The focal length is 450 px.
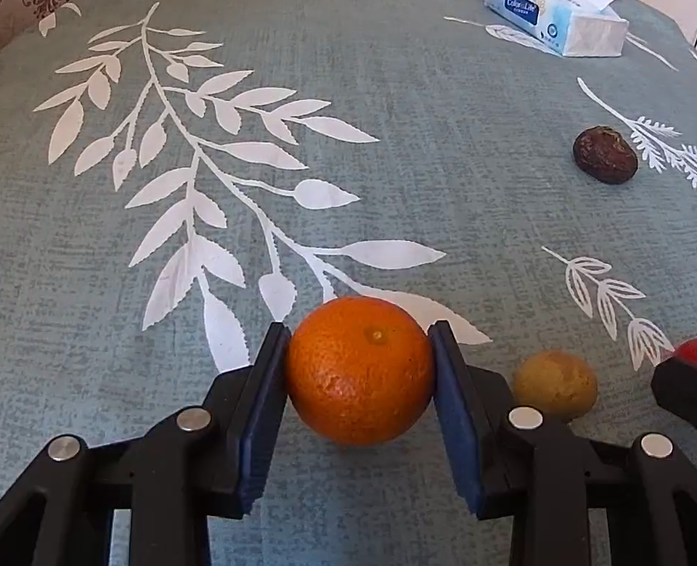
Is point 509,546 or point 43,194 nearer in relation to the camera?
point 509,546

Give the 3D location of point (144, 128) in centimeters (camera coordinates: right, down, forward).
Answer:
(-11.3, -8.1, 21.6)

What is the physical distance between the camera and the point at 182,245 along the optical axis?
17.3cm

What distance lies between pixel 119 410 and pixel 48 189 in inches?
4.87

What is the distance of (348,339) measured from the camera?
4.12 inches

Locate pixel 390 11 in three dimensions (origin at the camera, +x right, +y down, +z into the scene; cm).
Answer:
(3.5, -23.2, 33.2)

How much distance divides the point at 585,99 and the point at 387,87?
0.151 meters

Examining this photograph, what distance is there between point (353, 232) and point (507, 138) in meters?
0.120

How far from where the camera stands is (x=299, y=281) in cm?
16.9

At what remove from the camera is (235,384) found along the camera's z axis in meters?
0.098

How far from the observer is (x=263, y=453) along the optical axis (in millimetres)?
87

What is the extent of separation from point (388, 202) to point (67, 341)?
0.147 meters

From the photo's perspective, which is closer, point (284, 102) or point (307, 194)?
point (307, 194)

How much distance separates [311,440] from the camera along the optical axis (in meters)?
0.131

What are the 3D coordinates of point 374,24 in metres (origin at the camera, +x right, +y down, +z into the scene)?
(0.020, -0.204, 0.312)

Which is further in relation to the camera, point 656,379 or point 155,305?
point 155,305

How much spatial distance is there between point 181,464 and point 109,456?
20mm

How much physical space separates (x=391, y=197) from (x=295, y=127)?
0.227 feet

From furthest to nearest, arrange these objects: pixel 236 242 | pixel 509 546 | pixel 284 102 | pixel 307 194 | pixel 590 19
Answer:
pixel 590 19 > pixel 284 102 > pixel 307 194 > pixel 236 242 > pixel 509 546

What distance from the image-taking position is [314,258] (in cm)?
17.6

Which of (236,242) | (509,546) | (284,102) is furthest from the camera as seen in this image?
(284,102)

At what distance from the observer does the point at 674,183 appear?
226 mm

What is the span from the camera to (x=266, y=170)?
20.4 cm
